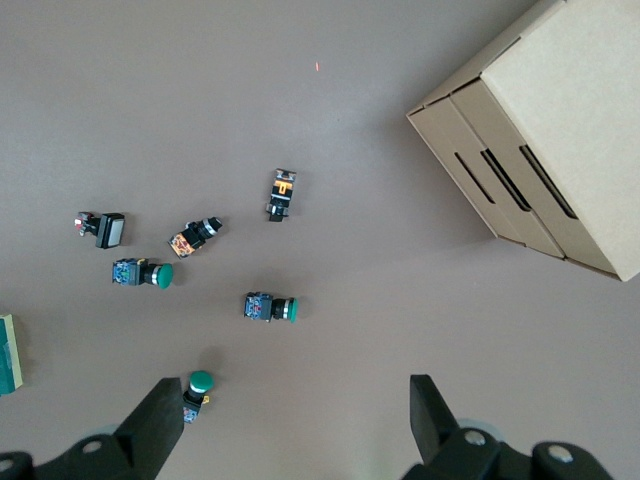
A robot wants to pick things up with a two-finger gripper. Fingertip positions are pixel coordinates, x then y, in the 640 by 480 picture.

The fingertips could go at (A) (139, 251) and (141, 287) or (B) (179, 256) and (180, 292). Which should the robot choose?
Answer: A

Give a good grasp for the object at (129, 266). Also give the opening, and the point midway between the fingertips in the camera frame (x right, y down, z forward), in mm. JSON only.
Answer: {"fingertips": [[145, 287], [147, 252]], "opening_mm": 56, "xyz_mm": [-269, 44, 588]}

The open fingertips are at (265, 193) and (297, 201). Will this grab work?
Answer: Yes

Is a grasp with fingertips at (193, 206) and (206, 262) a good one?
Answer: Yes

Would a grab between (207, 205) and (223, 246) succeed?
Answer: Yes

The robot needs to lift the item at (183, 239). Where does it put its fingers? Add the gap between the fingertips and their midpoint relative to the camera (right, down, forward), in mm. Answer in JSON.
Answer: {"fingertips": [[185, 218], [211, 246]], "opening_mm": 57, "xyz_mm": [-187, -13, 583]}

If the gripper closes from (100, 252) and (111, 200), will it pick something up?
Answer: Yes

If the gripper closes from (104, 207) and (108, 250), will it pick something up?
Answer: Yes

